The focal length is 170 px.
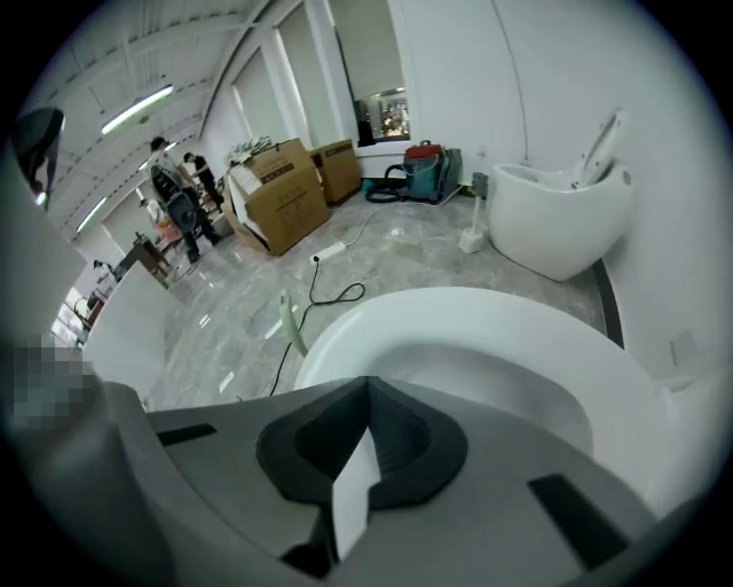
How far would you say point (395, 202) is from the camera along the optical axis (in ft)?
4.623

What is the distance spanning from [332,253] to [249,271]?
716 mm

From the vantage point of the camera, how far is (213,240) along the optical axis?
6.077ft

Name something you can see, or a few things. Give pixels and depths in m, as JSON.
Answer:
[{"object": "vacuum", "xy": [418, 173], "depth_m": 1.152}]

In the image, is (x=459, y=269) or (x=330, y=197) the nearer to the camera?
(x=459, y=269)

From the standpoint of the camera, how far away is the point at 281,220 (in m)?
1.065

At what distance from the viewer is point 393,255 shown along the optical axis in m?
0.941

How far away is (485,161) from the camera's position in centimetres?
101.9

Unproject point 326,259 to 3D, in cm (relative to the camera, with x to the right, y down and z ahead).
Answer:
(-25.6, -19.2, 103.1)

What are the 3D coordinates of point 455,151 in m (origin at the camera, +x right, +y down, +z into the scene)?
(0.675, -1.086, 1.046)

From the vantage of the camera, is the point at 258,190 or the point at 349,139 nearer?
the point at 258,190

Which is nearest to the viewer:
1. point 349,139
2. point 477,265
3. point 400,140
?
point 477,265

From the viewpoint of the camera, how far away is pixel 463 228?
3.261 feet

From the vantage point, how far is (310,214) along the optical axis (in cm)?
125.1

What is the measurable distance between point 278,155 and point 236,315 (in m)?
1.047

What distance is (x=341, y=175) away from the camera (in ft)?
4.855

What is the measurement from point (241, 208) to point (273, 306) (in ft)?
2.077

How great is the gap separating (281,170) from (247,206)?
1.069 ft
